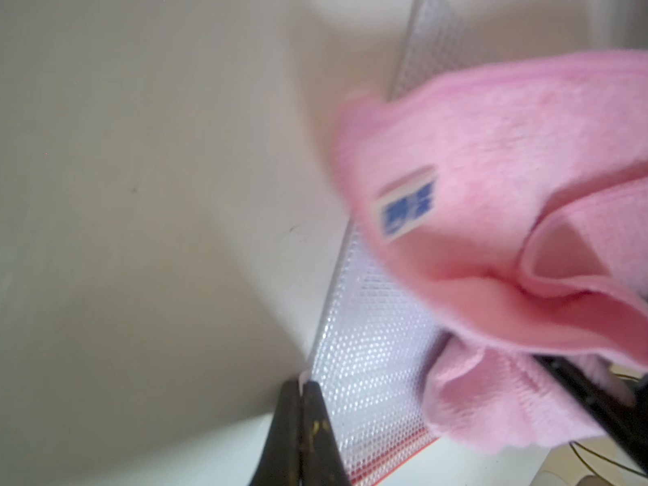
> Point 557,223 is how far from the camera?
Its depth is about 112 millimeters.
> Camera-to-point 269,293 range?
Looks like 79 millimeters.
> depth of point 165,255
Depth: 57 millimeters.
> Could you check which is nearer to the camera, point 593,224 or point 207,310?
Point 207,310, it seems.
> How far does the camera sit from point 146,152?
The camera is 49 millimeters from point 146,152.
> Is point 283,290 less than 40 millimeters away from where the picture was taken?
No
